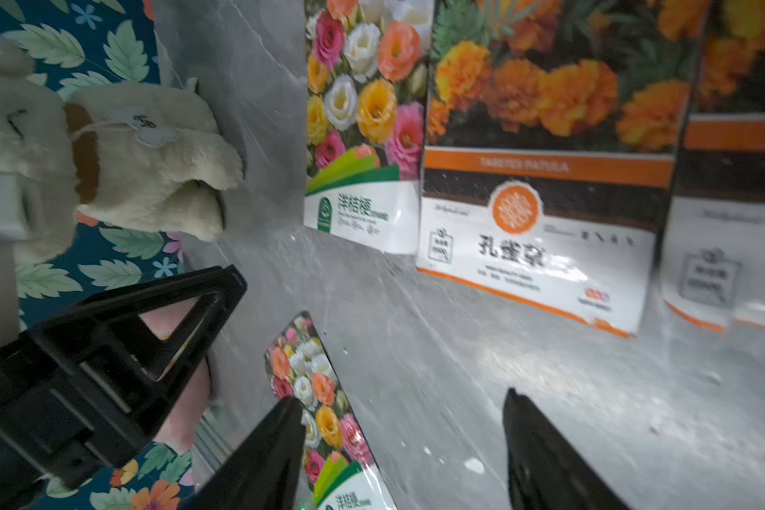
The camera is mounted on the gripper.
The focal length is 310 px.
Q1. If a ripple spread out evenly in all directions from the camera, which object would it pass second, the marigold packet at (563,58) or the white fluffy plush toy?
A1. The white fluffy plush toy

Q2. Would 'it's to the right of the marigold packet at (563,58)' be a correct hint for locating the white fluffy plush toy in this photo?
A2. No

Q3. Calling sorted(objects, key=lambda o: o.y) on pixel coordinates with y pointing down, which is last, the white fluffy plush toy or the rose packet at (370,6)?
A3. The white fluffy plush toy

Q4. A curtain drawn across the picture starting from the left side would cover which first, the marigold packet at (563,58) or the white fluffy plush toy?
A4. The white fluffy plush toy

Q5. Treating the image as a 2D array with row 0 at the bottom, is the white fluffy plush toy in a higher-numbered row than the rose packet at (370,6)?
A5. No

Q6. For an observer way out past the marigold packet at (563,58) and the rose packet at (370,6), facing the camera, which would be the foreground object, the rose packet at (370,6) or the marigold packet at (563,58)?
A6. The rose packet

